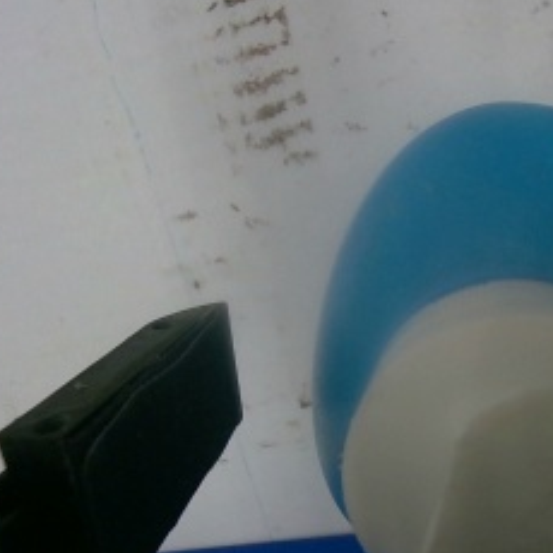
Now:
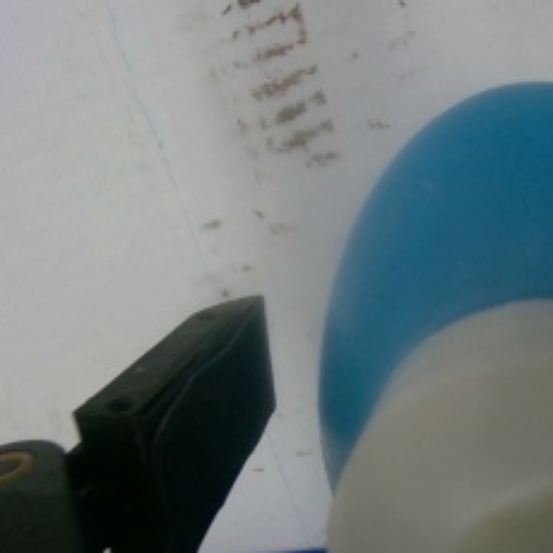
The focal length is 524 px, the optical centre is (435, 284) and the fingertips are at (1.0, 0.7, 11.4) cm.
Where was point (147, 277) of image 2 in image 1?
[117, 265]
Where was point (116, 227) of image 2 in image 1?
[87, 214]
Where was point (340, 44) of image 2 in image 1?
[322, 48]
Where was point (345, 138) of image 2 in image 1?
[323, 138]
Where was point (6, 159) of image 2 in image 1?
out of view
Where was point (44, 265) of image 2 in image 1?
[8, 249]
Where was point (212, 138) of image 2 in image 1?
[191, 131]
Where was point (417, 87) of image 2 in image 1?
[395, 94]
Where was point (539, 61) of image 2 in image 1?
[512, 77]
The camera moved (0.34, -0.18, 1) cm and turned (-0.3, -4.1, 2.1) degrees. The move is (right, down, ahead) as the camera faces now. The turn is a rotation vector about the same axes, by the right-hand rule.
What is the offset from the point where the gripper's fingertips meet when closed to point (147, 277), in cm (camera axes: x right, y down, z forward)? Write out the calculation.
Match in image 1: (117, 265)
Lens distortion: small
Corrected for the turn = (117, 265) rotated by (0.3, 4.1, -2.1) degrees = (166, 274)
Parallax in x = 166 − 147 = 19 px
Pixels from centre = 166 − 435 = -269 px
Depth = (focal length × move right − pixels from centre × move ahead) / parallax = (524 × 0.34 − (-269) × 1) / 19 = (178.16 − (-269)) / 19 = 447.16 / 19 = 23.5 cm
Right of the camera = (x − centre x) × depth / focal length = (147 − 435) × 23.5 / 524 = -12.9 cm
Down from the camera = (y − centre y) × depth / focal length = (277 − 284) × 23.5 / 524 = -0.3 cm
Offset = (right, down, depth) − fingertips = (-12.9, -0.3, 23.5) − (1.0, 0.7, 11.4) = (-13.9, -1.0, 12.1) cm
If I closed now, would that point be between the fingertips? no
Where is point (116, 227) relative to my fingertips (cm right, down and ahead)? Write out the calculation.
Match in image 1: (87, 214)
Lens distortion: small
Corrected for the turn = (87, 214) rotated by (0.3, 4.1, -2.1) degrees = (136, 226)
Parallax in x = 136 − 116 = 20 px
Pixels from centre = 136 − 435 = -299 px
Depth = (focal length × move right − pixels from centre × move ahead) / parallax = (524 × 0.34 − (-299) × 1) / 20 = (178.16 − (-299)) / 20 = 477.16 / 20 = 23.9 cm
Right of the camera ≈ -14.7 cm
Down from the camera ≈ -2.6 cm
Offset = (right, down, depth) − fingertips = (-14.7, -2.6, 23.9) − (1.0, 0.7, 11.4) = (-15.7, -3.3, 12.5) cm
If I closed now, would that point be between the fingertips? no
